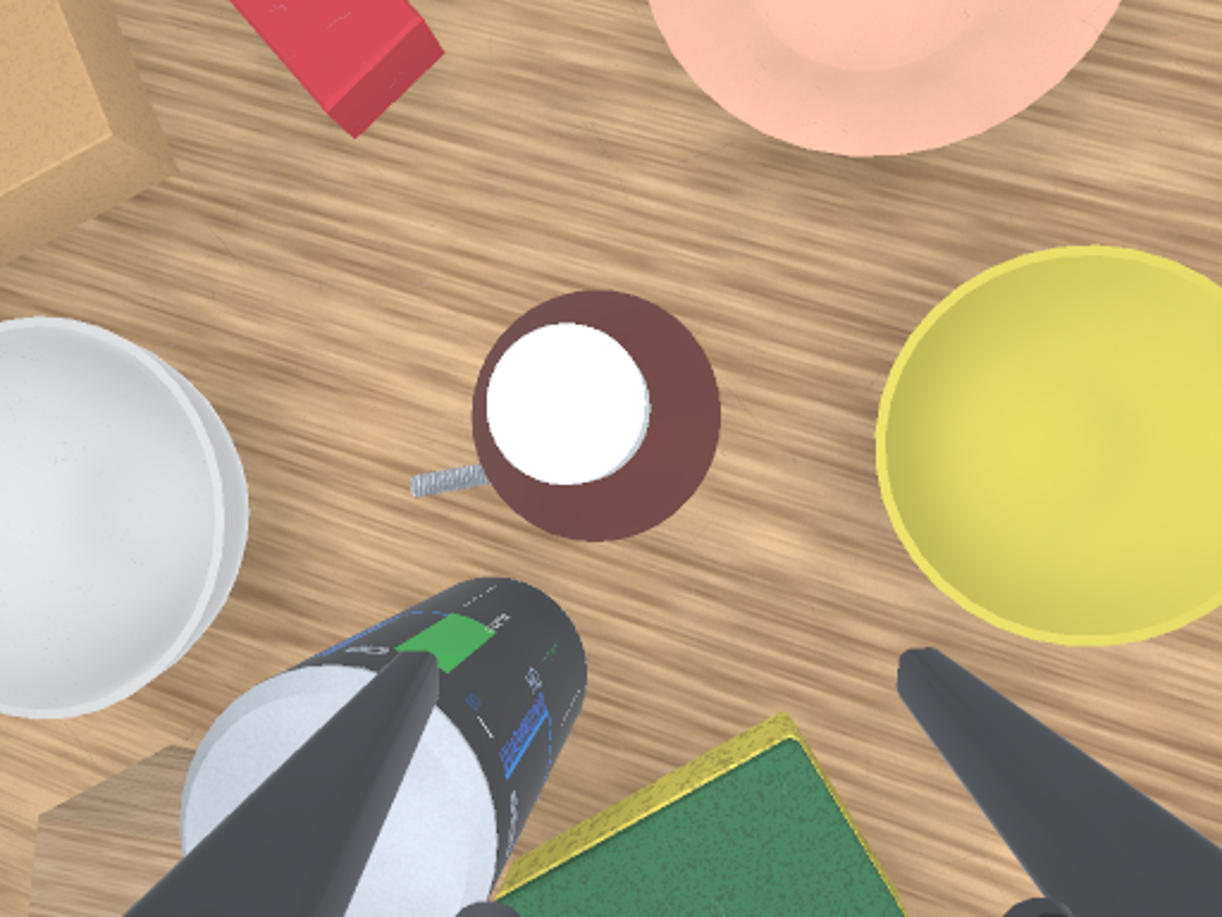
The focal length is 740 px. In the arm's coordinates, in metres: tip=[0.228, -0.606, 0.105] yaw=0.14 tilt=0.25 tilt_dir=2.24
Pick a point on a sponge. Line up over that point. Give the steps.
Sponge: pixel (714, 844)
Spot straight below the gripper: (686, 560)
Gap right in the picture ≈ 0.009 m
Gap up in the picture ≈ -0.081 m
Picture right, in the arm's axes = (cos(yaw), sin(yaw)) = (cos(0.14), sin(0.14)) = (0.990, 0.140)
Picture up, in the arm's axes = (-sin(yaw), cos(yaw)) = (-0.140, 0.990)
Move = gap right · picture right + gap up · picture up = 0.009 · (0.990, 0.140) + (-0.081) · (-0.140, 0.990) = (0.020, -0.079) m
Goal = tip + move = (0.228, -0.606) + (0.020, -0.079) = (0.248, -0.685) m
Distance to move = √(0.020² + (-0.079)²) = 0.081 m
Already lined up (within 0.02 m)? 0.081 ≥ 0.02, so no
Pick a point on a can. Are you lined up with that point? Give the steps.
Can: pixel (461, 753)
Spot straight below the gripper: (686, 560)
Gap right in the picture ≈ -0.040 m
Gap up in the picture ≈ -0.022 m
Picture right, in the arm's axes = (cos(yaw), sin(yaw)) = (cos(0.14), sin(0.14)) = (0.990, 0.140)
Picture up, in the arm's axes = (-sin(yaw), cos(yaw)) = (-0.140, 0.990)
Move = gap right · picture right + gap up · picture up = -0.040 · (0.990, 0.140) + (-0.022) · (-0.140, 0.990) = (-0.037, -0.027) m
Goal = tip + move = (0.228, -0.606) + (-0.037, -0.027) = (0.191, -0.633) m
Distance to move = √((-0.037)² + (-0.027)²) = 0.046 m
Lined up (within 0.02 m)? 0.046 ≥ 0.02, so no
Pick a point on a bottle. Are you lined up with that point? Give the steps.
Bottle: pixel (595, 416)
Spot straight below the gripper: (686, 560)
Gap right in the picture ≈ -0.014 m
Gap up in the picture ≈ 0.043 m
Picture right, in the arm's axes = (cos(yaw), sin(yaw)) = (cos(0.14), sin(0.14)) = (0.990, 0.140)
Picture up, in the arm's axes = (-sin(yaw), cos(yaw)) = (-0.140, 0.990)
Move = gap right · picture right + gap up · picture up = -0.014 · (0.990, 0.140) + 0.043 · (-0.140, 0.990) = (-0.020, 0.041) m
Goal = tip + move = (0.228, -0.606) + (-0.020, 0.041) = (0.208, -0.565) m
Distance to move = √((-0.020)² + 0.041²) = 0.046 m
Lined up (within 0.02 m)? 0.046 ≥ 0.02, so no
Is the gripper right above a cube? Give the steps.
Cube: pixel (110, 839)
Spot straight below the gripper: (686, 560)
Gap right in the picture ≈ -0.170 m
Gap up in the picture ≈ -0.078 m
Picture right, in the arm's axes = (cos(yaw), sin(yaw)) = (cos(0.14), sin(0.14)) = (0.990, 0.140)
Picture up, in the arm's axes = (-sin(yaw), cos(yaw)) = (-0.140, 0.990)
Move = gap right · picture right + gap up · picture up = -0.170 · (0.990, 0.140) + (-0.078) · (-0.140, 0.990) = (-0.157, -0.101) m
Goal = tip + move = (0.228, -0.606) + (-0.157, -0.101) = (0.071, -0.707) m
Distance to move = √((-0.157)² + (-0.101)²) = 0.187 m
Lined up (within 0.02 m)? 0.187 ≥ 0.02, so no
